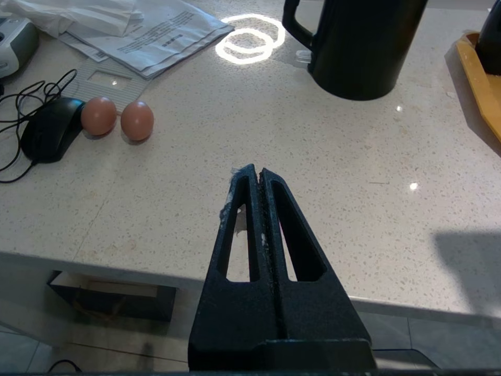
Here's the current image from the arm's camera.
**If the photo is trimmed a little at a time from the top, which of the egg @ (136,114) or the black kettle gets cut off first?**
the black kettle

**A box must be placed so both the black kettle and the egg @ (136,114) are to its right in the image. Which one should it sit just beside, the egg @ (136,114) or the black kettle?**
the egg

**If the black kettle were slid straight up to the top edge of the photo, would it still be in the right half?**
yes

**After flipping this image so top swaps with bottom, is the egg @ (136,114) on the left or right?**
left

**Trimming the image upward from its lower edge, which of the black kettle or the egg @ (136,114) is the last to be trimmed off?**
the black kettle

